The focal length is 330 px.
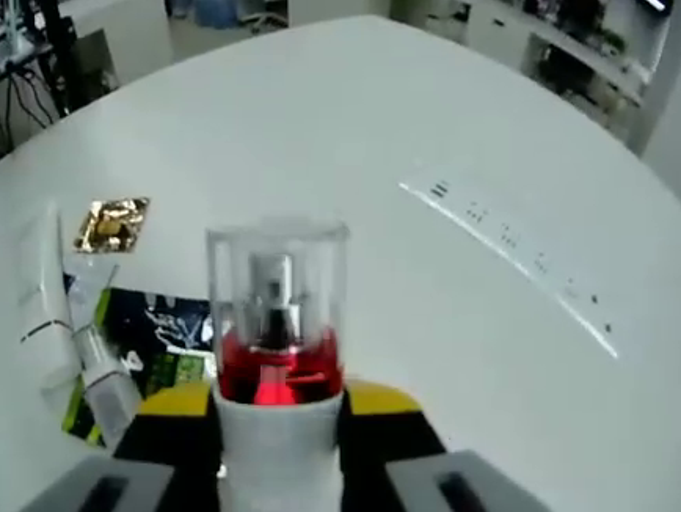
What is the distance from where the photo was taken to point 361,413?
87 millimetres

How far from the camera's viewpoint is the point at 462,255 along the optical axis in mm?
267

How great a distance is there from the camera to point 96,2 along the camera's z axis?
111.8 cm

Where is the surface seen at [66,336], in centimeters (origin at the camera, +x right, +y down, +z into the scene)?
(-17.4, 5.7, 15.4)

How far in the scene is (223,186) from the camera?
0.923 feet

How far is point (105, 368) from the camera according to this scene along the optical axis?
0.144 m

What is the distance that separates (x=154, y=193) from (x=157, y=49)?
1.844 m

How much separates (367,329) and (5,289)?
320mm

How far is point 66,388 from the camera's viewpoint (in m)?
0.154

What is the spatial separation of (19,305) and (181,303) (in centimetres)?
13.5

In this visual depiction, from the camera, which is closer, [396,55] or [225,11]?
[396,55]

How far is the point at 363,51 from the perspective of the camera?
0.532 m

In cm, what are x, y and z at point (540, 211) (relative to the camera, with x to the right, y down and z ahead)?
(22.7, -4.5, 31.8)

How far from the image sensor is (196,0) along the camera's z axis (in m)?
2.397

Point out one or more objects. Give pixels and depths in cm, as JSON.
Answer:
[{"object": "white pump bottle", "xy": [275, 404], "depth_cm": 8.2}]

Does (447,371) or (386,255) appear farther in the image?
(386,255)

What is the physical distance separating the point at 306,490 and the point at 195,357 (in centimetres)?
12.5
